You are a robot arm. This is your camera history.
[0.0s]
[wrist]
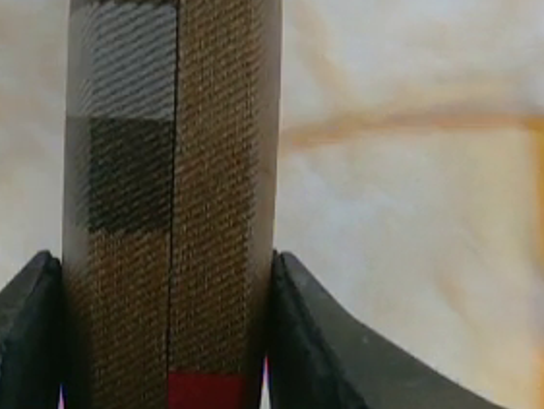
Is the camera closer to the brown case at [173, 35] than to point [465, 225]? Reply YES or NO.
YES
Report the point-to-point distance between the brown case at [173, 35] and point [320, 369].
Roughly 4.9 centimetres.
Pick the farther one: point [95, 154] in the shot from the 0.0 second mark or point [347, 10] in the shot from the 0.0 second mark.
Point [347, 10] in the shot from the 0.0 second mark lies farther out.
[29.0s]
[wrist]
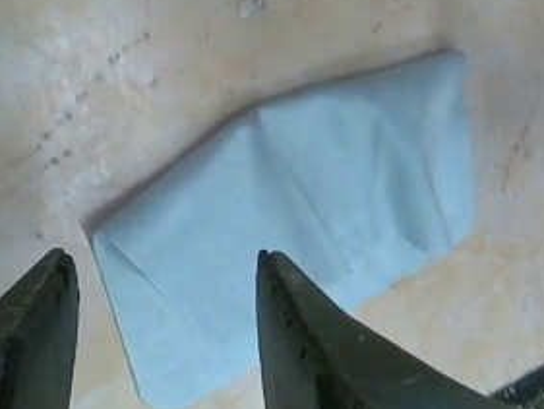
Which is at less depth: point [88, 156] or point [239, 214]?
point [88, 156]
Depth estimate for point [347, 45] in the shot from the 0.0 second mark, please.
Around 26.4 centimetres.
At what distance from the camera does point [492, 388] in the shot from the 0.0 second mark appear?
It's roughly 30.2 centimetres from the lens.
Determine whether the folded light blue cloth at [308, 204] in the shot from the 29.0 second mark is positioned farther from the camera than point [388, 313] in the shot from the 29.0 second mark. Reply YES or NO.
NO
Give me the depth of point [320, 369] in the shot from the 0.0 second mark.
Maybe 9.1 centimetres.
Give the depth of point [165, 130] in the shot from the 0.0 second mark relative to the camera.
Approximately 10.6 centimetres.
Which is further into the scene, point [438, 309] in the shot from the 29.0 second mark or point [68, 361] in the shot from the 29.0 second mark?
Farther: point [438, 309] in the shot from the 29.0 second mark
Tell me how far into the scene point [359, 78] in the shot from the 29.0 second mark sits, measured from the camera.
About 23.1 centimetres.
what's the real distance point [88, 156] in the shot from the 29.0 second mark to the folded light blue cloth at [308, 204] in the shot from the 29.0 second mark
It comes to 7.4 centimetres.
